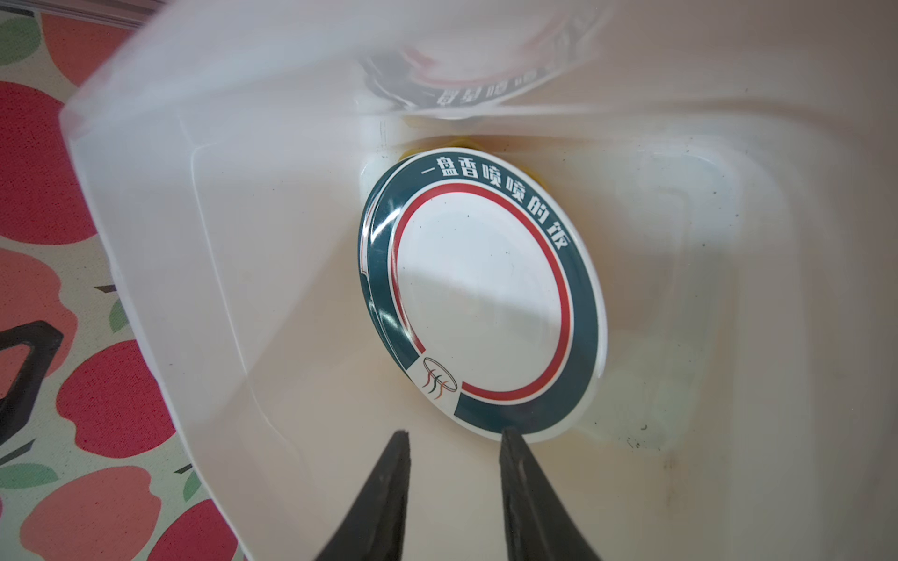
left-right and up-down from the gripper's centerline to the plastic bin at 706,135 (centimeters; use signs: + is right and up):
(11.8, 7.6)
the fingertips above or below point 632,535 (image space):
above
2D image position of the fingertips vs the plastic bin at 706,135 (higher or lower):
lower
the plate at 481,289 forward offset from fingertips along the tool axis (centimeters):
10.9
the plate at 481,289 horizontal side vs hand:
right
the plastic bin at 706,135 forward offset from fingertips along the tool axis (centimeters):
9.6
